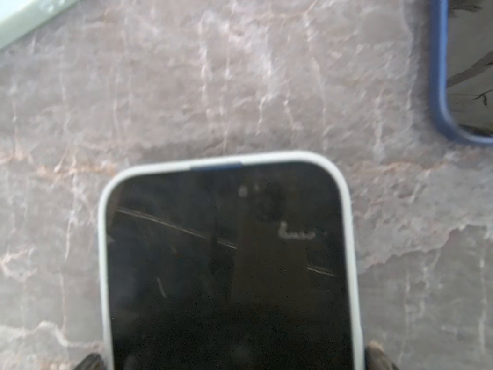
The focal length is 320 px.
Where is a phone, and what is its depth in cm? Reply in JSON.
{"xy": [231, 323], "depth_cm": 9.2}
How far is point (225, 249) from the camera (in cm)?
9.3
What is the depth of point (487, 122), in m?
0.09
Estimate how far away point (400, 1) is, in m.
0.10
